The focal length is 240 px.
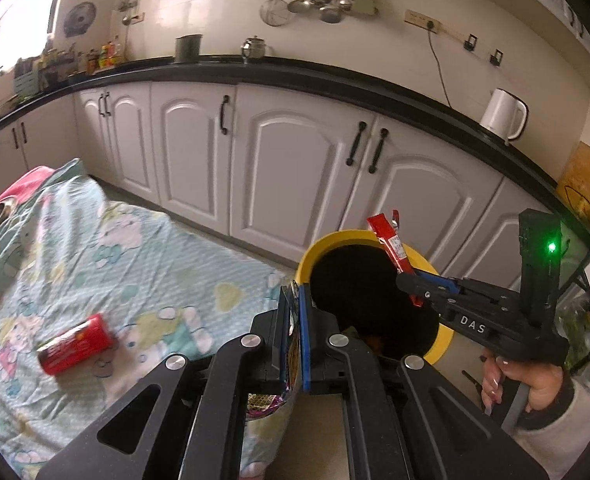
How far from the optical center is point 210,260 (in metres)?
0.27

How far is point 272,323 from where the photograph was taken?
0.291 ft

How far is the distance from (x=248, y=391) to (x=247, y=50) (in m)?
1.18

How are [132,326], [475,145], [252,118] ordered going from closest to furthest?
1. [132,326]
2. [475,145]
3. [252,118]

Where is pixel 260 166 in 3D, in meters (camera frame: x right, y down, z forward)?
(-0.108, -0.227, 0.717)

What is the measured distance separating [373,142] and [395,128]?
0.07 meters

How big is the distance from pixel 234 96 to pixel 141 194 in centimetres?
76.5

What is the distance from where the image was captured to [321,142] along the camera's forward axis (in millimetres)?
606

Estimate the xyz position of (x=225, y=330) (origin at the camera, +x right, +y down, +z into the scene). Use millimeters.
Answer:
(-65, 85, 209)

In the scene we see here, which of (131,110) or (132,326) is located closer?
(132,326)

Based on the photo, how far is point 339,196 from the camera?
2.261ft

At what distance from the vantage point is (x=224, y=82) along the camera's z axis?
22.49 inches

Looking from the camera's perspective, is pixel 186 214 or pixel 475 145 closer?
pixel 475 145

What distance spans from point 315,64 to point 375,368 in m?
1.20

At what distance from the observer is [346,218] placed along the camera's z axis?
2.372ft

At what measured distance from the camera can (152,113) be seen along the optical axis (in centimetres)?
71.1

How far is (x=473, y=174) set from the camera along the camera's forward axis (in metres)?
0.49

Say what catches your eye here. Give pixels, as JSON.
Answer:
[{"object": "red can", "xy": [75, 344]}, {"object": "crumpled wrapper", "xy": [271, 403]}]
